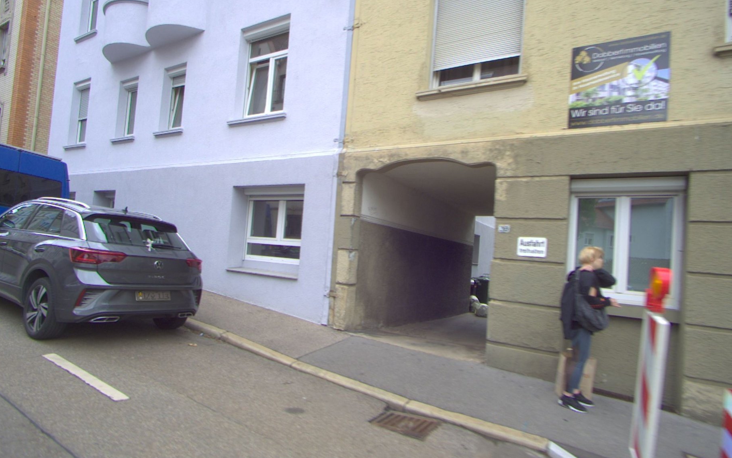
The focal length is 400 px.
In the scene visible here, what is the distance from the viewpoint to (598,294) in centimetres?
407

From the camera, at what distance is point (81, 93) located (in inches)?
485

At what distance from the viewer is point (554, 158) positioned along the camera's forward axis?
4991 mm

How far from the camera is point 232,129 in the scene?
8285 mm

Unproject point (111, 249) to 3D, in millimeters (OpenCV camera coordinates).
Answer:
(-2812, 216, 4384)

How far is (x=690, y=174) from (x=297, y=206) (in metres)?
9.89

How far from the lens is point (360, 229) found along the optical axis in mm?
6637

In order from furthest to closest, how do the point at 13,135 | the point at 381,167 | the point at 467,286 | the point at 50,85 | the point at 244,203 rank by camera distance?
the point at 50,85 → the point at 13,135 → the point at 467,286 → the point at 244,203 → the point at 381,167

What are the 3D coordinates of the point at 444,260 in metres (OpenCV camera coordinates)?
(2.03, 0.78, 10.18)

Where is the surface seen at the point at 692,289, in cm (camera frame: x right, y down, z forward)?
(346, 61, 418)

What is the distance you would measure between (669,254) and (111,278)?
6.56 meters

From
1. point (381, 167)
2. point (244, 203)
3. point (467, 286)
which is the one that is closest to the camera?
point (381, 167)

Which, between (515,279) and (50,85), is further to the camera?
(50,85)

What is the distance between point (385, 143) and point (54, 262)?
4.54m

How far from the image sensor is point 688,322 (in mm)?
4182

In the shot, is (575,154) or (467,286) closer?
(575,154)

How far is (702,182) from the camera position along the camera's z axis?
13.9ft

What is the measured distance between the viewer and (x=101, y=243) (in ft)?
14.4

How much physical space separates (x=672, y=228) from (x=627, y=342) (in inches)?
57.7

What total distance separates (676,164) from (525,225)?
5.46 feet

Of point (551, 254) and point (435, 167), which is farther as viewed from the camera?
point (435, 167)

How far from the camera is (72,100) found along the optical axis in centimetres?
1220

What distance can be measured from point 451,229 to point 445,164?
4.57 m
